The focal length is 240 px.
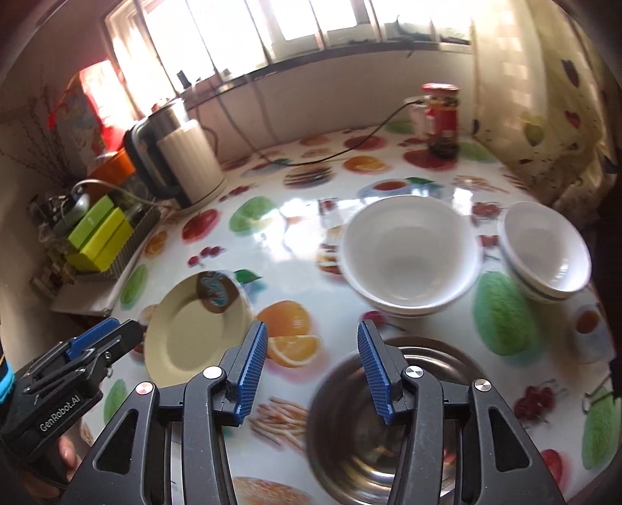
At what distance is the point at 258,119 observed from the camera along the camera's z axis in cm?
53.7

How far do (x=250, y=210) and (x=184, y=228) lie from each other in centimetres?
15.3

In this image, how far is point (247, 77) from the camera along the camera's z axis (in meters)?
0.449

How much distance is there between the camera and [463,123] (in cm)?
45.0

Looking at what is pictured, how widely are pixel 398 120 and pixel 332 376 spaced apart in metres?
0.608

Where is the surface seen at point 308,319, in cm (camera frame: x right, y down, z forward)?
(-0.2, 5.5, 23.0)

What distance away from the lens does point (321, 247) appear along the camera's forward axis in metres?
0.289

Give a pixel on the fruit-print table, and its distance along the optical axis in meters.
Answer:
(272, 233), 0.334 meters

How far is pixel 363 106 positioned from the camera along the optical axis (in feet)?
1.614

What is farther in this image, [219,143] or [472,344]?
[219,143]

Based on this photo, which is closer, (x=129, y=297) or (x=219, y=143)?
(x=129, y=297)

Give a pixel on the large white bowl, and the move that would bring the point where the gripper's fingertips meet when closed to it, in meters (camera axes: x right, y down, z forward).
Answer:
[408,252], offset (0.085, -0.047, 0.068)

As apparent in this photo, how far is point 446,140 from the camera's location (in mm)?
327

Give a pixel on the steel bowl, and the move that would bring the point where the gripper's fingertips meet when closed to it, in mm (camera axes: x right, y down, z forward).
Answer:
(349,427), offset (29, 88, 20)

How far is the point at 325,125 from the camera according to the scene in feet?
1.782

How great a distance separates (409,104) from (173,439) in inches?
25.11

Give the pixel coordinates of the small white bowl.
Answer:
(544, 252)

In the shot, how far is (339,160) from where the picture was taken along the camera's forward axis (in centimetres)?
43.3

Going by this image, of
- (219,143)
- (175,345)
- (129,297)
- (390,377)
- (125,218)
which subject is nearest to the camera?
(390,377)

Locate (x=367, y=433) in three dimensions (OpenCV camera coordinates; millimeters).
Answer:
(44, 129, 145)

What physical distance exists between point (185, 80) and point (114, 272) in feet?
1.782
